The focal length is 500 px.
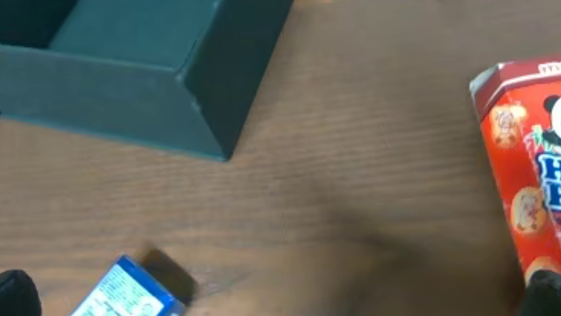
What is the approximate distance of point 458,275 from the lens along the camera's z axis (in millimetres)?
234

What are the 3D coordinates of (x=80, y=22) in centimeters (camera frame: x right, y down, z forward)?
(-15.5, -10.5, 37.6)

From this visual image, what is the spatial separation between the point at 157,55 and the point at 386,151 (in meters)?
0.174

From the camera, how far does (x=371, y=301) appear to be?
236mm

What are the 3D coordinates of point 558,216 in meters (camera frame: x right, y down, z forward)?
(0.110, 0.023, 0.196)

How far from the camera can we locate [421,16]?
0.315 metres

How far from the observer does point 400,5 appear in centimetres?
32.3

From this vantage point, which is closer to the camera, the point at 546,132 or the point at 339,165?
the point at 546,132

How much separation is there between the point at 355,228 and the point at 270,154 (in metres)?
0.066

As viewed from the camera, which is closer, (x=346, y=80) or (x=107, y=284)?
(x=107, y=284)

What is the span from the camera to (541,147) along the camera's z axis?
0.213 m

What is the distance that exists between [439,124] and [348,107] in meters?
0.052

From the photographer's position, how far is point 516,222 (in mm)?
215

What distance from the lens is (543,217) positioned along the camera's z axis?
0.200m

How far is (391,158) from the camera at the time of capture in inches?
10.64

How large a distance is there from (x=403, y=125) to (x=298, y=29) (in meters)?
0.103

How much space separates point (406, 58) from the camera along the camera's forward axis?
0.988ft

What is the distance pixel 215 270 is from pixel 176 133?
0.079 metres

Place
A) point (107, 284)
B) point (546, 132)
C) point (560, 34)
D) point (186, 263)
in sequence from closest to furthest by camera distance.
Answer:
1. point (546, 132)
2. point (107, 284)
3. point (186, 263)
4. point (560, 34)

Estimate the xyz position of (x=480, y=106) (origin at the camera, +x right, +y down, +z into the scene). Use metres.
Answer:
(0.100, -0.026, 0.246)

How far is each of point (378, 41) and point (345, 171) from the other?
9.4 centimetres

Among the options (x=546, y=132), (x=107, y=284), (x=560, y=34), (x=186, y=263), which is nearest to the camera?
(x=546, y=132)

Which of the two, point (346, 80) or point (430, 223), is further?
point (346, 80)
